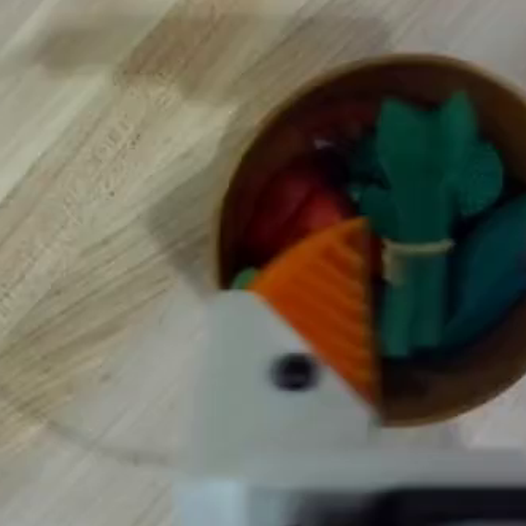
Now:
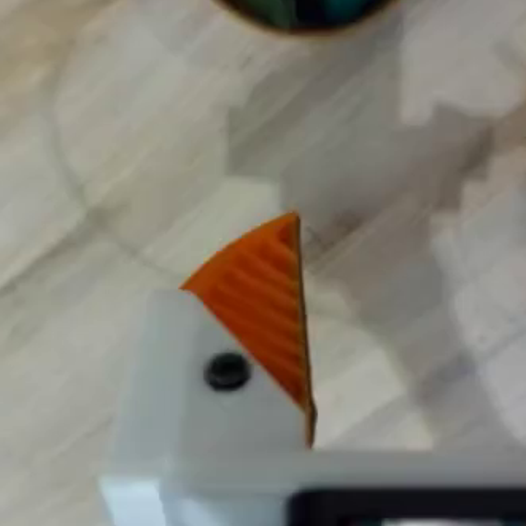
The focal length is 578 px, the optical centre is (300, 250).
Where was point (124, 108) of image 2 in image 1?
[128, 441]
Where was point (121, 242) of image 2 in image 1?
out of view
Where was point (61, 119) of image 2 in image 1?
[40, 472]
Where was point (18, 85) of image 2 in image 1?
out of view
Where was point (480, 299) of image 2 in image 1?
out of view
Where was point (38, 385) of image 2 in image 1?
out of view
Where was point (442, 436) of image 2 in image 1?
out of view
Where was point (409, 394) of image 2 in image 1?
out of view
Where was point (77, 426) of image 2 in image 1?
out of view
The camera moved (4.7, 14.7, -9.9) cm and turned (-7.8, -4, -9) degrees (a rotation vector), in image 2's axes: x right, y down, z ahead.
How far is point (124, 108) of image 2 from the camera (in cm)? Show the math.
In image 1: (128, 441)
Lens distortion: small
Corrected for the turn = (128, 441) rotated by (7.8, 4, 9) degrees = (155, 330)
Parallax in y = 330 - 108 = 222 px
Pixels from centre = 330 - 250 = 80 px
Depth = (focal length * move down - pixels from centre * move ahead) / parallax = (578 * 14.7 - 80 * (-9.9)) / 222 = (8496.6 - (-792)) / 222 = 9288.6 / 222 = 41.8 cm
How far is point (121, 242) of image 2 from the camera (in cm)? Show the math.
In image 1: out of view, so can't triangulate
Estimated depth ≈ 43.9 cm
